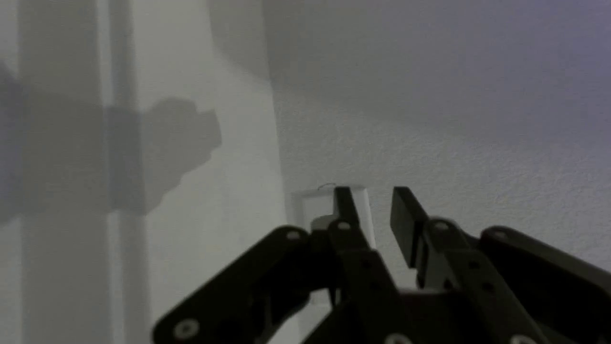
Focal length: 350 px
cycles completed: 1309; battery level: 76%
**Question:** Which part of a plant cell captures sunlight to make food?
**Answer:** The chloroplast

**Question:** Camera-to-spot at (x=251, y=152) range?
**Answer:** 33.6 cm

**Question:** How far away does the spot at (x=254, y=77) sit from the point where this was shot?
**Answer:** 36.3 cm

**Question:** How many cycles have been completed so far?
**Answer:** 1309 cycles have been completed.

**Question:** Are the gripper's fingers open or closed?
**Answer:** Open, with a gap

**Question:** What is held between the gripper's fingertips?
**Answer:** Nothing

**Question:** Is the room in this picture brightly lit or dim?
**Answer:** The scene is dim, with shadows across the pale surfaces.

